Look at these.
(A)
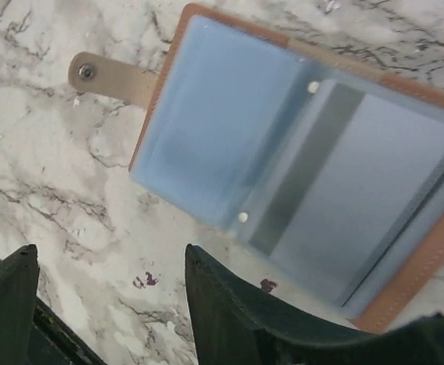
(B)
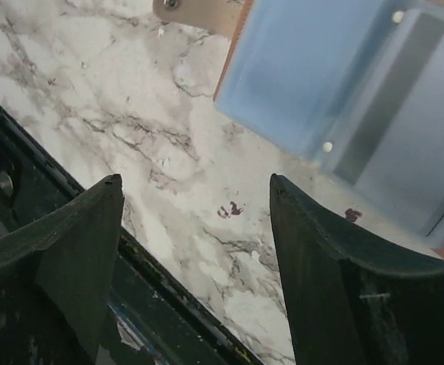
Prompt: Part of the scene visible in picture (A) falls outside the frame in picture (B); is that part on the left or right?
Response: right

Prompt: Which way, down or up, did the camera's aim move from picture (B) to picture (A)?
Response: up

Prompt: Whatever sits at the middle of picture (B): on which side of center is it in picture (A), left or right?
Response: left

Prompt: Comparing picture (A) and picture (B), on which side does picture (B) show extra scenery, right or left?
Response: left

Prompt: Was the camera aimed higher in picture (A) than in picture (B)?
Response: yes

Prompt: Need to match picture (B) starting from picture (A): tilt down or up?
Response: down

